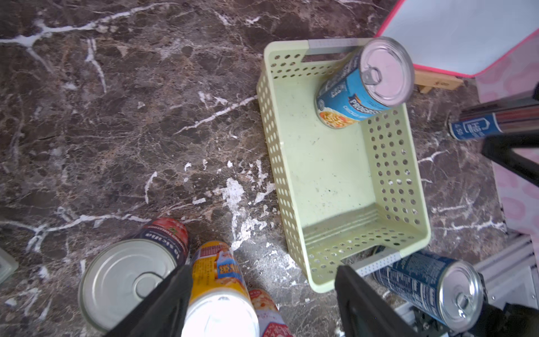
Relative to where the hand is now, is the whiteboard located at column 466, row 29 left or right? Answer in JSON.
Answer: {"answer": "right"}
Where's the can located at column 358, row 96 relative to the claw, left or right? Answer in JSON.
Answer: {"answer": "right"}
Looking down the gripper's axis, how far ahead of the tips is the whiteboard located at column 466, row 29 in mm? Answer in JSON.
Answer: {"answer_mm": 260}
